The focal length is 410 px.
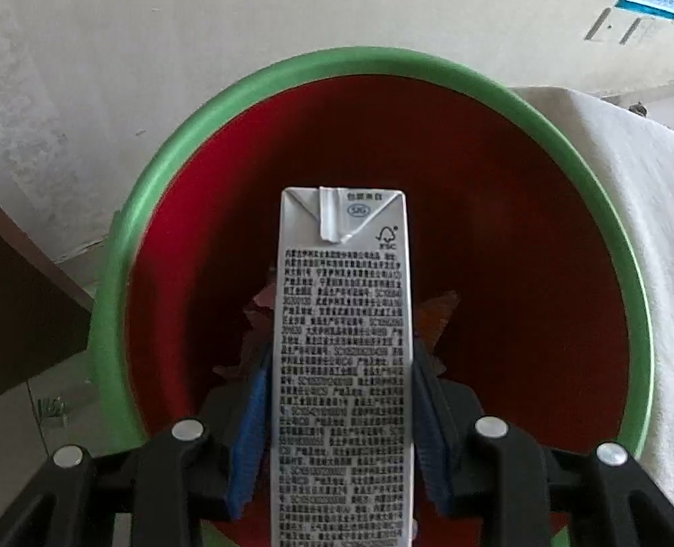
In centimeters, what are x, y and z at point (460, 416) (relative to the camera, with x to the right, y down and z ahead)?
(2.7, 3.1, 8.3)

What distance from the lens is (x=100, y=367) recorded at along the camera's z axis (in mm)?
117

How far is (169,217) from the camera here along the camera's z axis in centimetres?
16.2

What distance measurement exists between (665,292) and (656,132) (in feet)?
0.550

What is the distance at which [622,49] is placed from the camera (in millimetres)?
673

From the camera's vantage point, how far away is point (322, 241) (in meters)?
0.113

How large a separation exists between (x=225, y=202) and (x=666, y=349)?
0.264m

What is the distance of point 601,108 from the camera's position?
0.255m

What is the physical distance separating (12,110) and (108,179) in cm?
16.2

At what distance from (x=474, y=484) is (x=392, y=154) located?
189 mm

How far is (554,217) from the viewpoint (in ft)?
0.655

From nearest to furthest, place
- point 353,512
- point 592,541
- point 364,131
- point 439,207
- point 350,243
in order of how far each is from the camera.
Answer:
point 592,541 < point 353,512 < point 350,243 < point 364,131 < point 439,207

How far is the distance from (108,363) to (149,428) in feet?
0.084

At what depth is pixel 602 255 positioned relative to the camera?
0.585 feet

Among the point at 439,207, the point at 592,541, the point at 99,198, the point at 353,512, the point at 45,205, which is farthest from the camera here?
the point at 99,198

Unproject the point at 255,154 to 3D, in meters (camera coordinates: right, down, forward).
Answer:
(-0.040, -0.058, 0.192)

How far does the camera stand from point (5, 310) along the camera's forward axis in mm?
338

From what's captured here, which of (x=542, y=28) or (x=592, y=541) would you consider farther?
(x=542, y=28)

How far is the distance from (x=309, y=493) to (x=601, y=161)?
266 mm

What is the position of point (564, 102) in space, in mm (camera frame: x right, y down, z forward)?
(171, -126, 255)

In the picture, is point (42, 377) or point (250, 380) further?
point (42, 377)

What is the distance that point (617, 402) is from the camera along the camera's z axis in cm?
15.1

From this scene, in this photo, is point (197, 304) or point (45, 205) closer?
point (197, 304)
